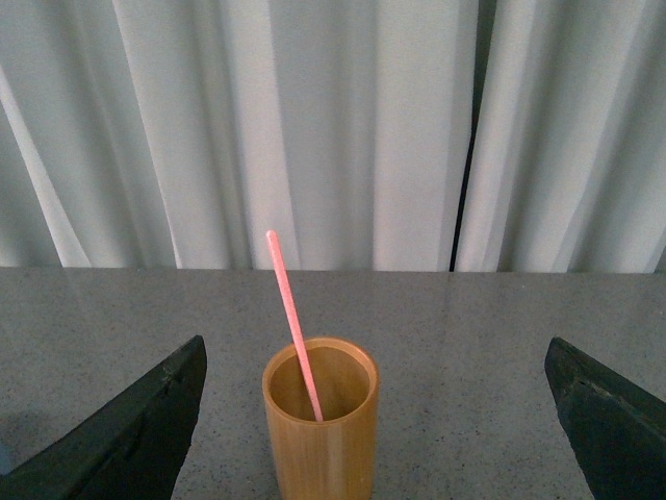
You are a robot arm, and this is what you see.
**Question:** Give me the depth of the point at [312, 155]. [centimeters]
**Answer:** 56.4 centimeters

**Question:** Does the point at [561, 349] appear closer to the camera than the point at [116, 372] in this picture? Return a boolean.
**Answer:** true

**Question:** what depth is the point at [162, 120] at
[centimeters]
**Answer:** 53.4 centimeters

